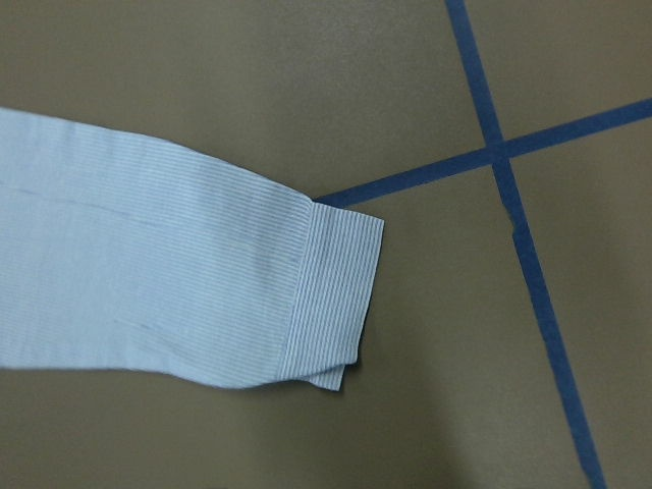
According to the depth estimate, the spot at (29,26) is 32.2 cm from the camera.
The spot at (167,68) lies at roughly 30.3 cm from the camera.
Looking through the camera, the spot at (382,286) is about 27.9 cm away.
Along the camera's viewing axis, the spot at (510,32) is 26.7 cm out.
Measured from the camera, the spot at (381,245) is 27.9 cm away.
